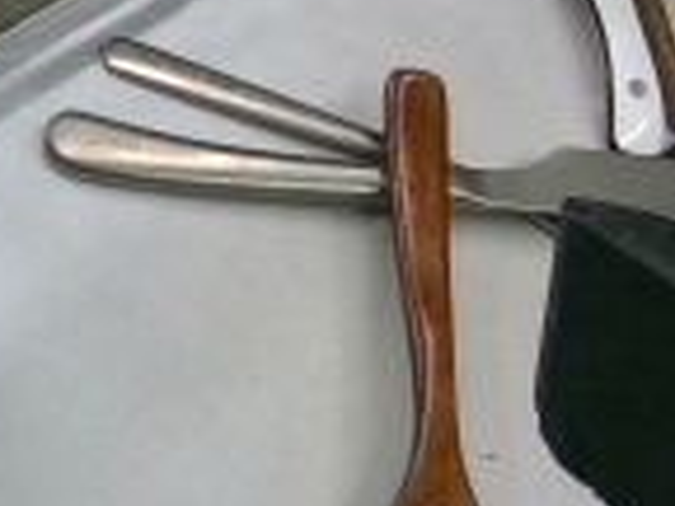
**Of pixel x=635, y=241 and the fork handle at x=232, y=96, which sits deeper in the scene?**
fork handle at x=232, y=96

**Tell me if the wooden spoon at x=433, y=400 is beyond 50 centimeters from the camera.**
no

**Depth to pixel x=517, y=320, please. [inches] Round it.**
11

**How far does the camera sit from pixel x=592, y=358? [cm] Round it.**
10

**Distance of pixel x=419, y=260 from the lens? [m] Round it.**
0.25

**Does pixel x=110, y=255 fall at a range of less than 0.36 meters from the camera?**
yes

